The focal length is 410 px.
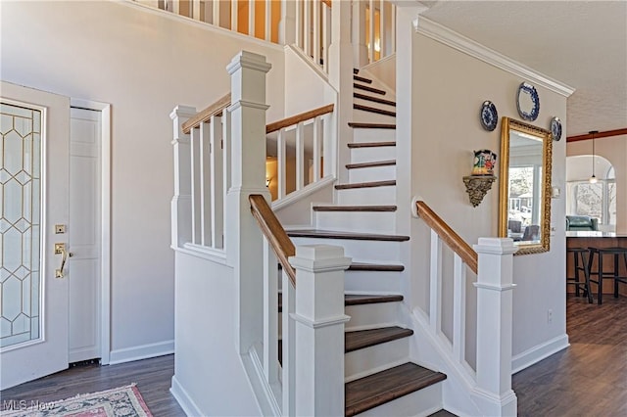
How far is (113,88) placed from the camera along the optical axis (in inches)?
131

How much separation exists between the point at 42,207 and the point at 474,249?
2980mm

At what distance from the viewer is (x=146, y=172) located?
3.47 meters

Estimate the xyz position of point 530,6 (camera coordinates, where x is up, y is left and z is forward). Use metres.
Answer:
(1.13, -1.21, 2.30)

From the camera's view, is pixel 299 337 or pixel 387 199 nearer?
pixel 299 337

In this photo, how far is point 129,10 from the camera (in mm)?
3363

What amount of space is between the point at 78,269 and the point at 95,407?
1.18m

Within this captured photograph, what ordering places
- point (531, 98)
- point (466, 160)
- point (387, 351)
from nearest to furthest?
point (387, 351) < point (466, 160) < point (531, 98)

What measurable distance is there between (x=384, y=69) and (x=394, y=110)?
0.62 metres

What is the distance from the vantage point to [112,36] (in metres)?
3.31

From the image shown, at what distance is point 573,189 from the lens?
27.9 ft

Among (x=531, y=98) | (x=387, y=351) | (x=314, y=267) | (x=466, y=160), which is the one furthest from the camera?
(x=531, y=98)

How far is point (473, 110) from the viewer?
2877 mm

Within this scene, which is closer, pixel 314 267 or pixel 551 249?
pixel 314 267

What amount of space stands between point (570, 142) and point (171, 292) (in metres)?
6.65

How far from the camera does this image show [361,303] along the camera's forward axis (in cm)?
229

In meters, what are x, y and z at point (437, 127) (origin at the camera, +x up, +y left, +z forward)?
(0.51, -0.79, 2.62)

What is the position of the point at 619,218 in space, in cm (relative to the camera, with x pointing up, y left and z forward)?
(-16, -470, 632)

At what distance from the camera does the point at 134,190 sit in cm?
342

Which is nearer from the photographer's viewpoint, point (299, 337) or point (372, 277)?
point (299, 337)

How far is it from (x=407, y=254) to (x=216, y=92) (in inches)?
95.3

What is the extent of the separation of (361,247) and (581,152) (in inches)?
234

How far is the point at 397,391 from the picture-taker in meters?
1.98
